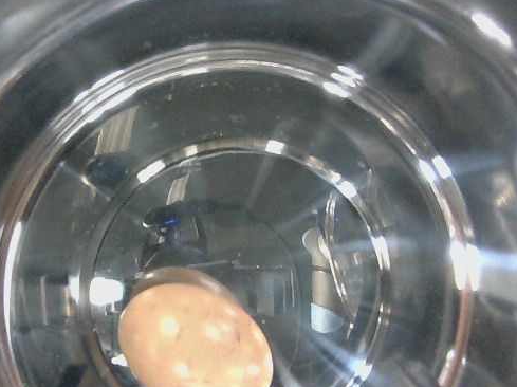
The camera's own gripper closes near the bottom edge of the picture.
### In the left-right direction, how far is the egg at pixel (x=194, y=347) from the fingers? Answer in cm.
1.5 centimetres to the left

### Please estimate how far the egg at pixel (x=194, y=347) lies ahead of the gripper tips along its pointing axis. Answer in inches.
0.5 inches

